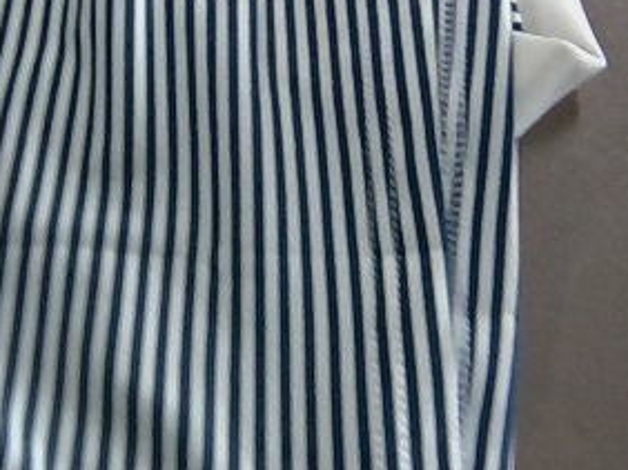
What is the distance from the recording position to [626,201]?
0.290 meters

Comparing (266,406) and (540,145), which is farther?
(540,145)

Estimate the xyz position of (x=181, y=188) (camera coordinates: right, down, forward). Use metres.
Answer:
(-0.036, -0.013, 0.279)

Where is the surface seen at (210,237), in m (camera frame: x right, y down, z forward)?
(-0.028, 0.001, 0.275)

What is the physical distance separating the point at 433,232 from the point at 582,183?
0.049m

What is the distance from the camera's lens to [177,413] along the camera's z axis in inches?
9.95

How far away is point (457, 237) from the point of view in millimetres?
275

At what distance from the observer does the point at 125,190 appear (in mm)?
278

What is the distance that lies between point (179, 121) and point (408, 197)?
67 mm

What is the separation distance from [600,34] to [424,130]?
0.071m

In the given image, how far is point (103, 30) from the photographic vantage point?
0.290 metres

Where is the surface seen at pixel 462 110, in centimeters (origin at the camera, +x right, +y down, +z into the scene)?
(4.0, -3.4, 28.1)

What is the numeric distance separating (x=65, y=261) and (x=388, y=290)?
8.4 cm

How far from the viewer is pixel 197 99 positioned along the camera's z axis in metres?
0.287

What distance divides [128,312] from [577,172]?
0.130 m

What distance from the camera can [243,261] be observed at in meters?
0.270

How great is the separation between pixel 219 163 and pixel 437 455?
9.3 centimetres

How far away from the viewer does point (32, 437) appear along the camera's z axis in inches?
9.81

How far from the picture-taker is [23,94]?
28.8 centimetres

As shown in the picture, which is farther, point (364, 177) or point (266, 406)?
point (364, 177)
